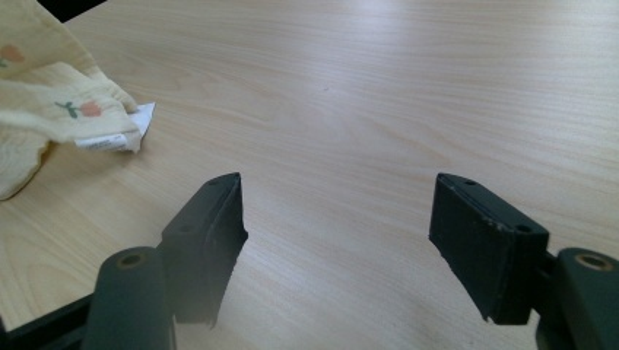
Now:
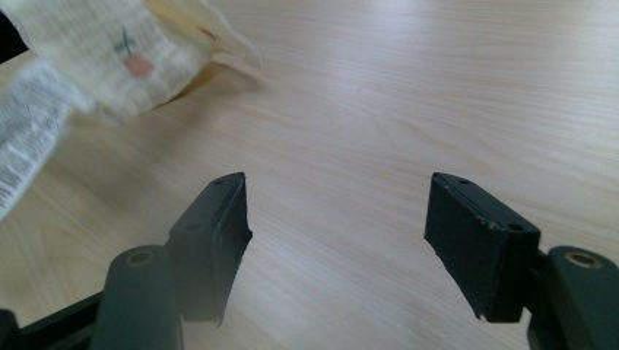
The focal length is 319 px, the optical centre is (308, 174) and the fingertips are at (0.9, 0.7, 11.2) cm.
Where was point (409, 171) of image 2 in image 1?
[376, 168]
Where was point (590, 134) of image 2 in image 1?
[565, 131]
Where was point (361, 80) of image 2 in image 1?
[326, 80]
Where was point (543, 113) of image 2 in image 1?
[507, 108]
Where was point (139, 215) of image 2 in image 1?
[106, 220]
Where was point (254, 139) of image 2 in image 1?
[221, 140]
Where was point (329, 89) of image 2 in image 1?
[294, 89]
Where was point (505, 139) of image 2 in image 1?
[470, 134]
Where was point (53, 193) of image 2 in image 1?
[16, 200]
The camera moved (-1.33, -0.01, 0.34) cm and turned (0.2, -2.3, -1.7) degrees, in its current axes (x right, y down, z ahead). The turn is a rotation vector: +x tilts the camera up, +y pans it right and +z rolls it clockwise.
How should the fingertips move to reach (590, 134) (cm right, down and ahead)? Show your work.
Same point in image 1: (565, 131)
Lens distortion: small
With the camera's turn undone = (565, 131) rotated by (-0.2, 2.3, 1.7) degrees = (588, 139)
Parallax in y = 139 − 134 = 5 px, too small to triangulate
Estimated depth ≈ 17.5 cm
Right of the camera = (x − centre x) × depth / focal length = (590 − 308) × 17.5 / 319 = 15.5 cm
Down from the camera = (y − centre y) × depth / focal length = (134 − 174) × 17.5 / 319 = -2.2 cm
From the fingertips = (right, down, depth) − fingertips = (15.5, -2.2, 17.5) − (0.9, 0.7, 11.2) = (14.6, -2.9, 6.3) cm
Would closing now pinch that exact spot? no
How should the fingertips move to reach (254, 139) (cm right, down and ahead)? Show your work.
Same point in image 1: (221, 140)
Lens distortion: small
With the camera's turn undone = (221, 140) rotated by (-0.2, 2.3, 1.7) degrees = (236, 139)
Parallax in x = 236 − 254 = -18 px
Pixels from centre = 236 − 308 = -72 px
Depth = (focal length × move right − pixels from centre × move ahead) / parallax = (319 × (-1.33) − (-72) × 0.34) / (-18) = (-424.27 − (-24.48)) / (-18) = -399.79 / (-18) = 22.2 cm
Right of the camera = (x − centre x) × depth / focal length = (254 − 308) × 22.2 / 319 = -3.8 cm
Down from the camera = (y − centre y) × depth / focal length = (139 − 174) × 22.2 / 319 = -2.4 cm
From the fingertips = (right, down, depth) − fingertips = (-3.8, -2.4, 22.2) − (0.9, 0.7, 11.2) = (-4.7, -3.1, 11.0) cm
Would closing now pinch that exact spot? no
